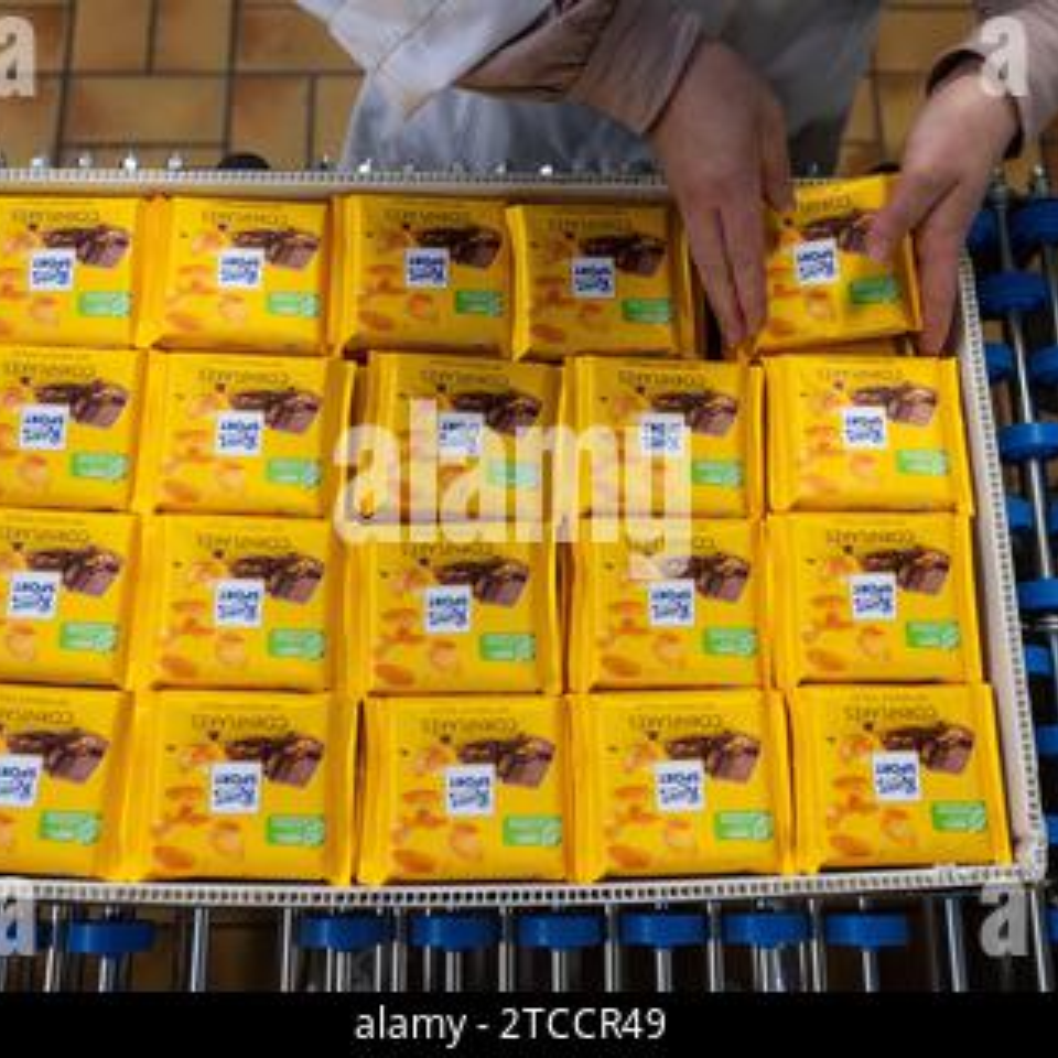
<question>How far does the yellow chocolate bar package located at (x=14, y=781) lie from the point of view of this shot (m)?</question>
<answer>~0.954 metres</answer>
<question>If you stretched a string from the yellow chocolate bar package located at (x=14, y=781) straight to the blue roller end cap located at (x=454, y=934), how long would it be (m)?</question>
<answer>~0.223 metres</answer>
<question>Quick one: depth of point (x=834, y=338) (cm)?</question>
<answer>~103.6 centimetres</answer>
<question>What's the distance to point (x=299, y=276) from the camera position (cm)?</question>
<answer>~103.8 centimetres</answer>
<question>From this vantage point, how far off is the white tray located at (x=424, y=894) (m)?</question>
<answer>~0.947 metres</answer>
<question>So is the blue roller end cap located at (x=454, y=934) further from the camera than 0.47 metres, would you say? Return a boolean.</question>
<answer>True</answer>
